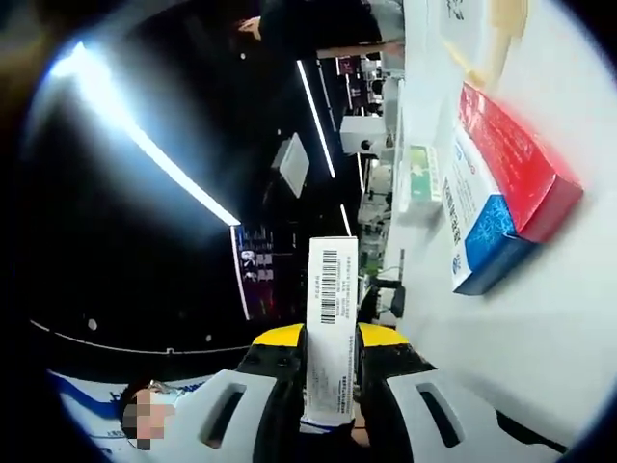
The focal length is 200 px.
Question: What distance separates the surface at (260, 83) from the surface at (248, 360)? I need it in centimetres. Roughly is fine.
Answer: 352 cm.

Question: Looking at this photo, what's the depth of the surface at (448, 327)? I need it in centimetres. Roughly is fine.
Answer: 17 cm.

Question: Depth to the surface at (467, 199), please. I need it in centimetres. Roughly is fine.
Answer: 11 cm.

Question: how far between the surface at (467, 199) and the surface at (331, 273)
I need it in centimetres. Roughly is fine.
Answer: 10 cm.

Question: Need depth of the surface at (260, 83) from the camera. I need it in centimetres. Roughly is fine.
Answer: 244 cm.

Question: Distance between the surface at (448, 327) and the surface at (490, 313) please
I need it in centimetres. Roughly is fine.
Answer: 8 cm.

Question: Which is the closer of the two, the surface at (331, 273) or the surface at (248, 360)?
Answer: The surface at (248, 360).

